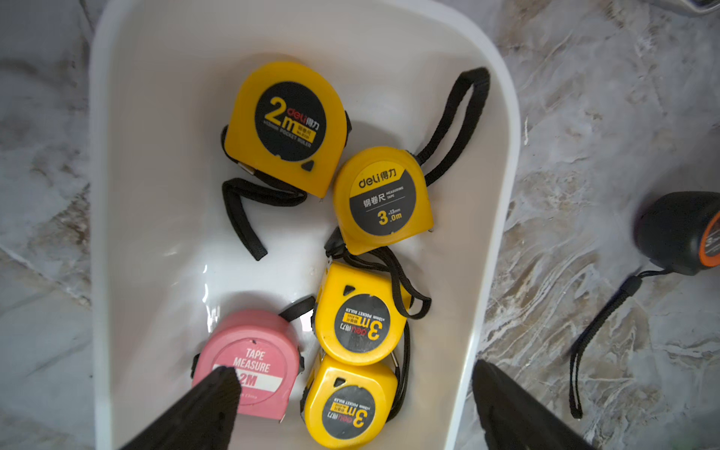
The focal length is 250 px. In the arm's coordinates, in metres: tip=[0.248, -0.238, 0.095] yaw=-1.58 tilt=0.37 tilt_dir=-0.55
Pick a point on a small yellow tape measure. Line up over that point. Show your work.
Small yellow tape measure: pixel (381, 200)
Spot straight below the gripper: (337, 309)
Error right in the image ≈ 0.025 m
Error up in the image ≈ 0.060 m
Image right, in the arm's axes = (cos(yaw), sin(yaw)) = (cos(-1.58), sin(-1.58)) = (-0.009, -1.000)
Image up, in the arm's axes = (-sin(yaw), cos(yaw)) = (1.000, -0.009)
Move = error right · image right + error up · image up = 0.025 · (-0.009, -1.000) + 0.060 · (1.000, -0.009) = (0.060, -0.026) m
Goal = tip + move = (0.248, -0.238) + (0.060, -0.026) = (0.308, -0.264) m
Length of the move = √(0.060² + (-0.026)²) = 0.065 m
Lined up to begin with (within 0.02 m)? 0.065 ≥ 0.02, so no
